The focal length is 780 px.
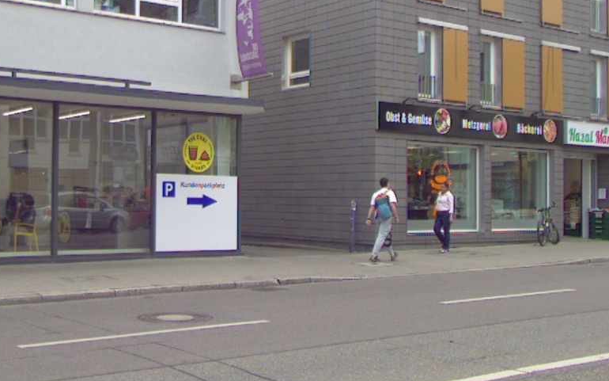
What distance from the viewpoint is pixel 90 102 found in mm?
16161

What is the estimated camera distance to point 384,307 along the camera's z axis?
955 cm

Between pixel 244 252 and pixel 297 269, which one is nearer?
pixel 297 269

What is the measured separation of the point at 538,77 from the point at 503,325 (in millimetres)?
16655

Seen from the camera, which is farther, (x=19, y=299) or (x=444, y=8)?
(x=444, y=8)

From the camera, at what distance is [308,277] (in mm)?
12774

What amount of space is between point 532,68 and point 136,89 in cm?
1370

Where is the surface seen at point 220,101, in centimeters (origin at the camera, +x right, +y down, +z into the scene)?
(-174, -175, 1604)

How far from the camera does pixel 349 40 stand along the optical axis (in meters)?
19.8

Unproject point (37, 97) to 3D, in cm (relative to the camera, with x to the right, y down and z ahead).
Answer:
(-540, -183, 1517)

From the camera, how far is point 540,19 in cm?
2405

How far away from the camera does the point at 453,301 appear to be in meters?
10.1

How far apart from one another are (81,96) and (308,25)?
8069 millimetres

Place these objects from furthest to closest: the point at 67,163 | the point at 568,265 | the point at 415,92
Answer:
the point at 415,92, the point at 67,163, the point at 568,265

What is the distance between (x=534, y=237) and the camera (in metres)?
22.7

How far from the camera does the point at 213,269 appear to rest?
12742 mm

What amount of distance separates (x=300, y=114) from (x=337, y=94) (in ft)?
4.33

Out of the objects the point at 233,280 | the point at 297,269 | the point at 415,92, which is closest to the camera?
the point at 233,280

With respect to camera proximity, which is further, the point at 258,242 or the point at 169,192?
the point at 258,242

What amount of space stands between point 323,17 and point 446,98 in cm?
373

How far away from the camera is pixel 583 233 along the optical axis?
25.0 metres

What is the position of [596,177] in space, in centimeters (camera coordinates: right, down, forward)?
(881, -42, 2674)

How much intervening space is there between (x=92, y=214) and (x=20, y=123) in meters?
3.59
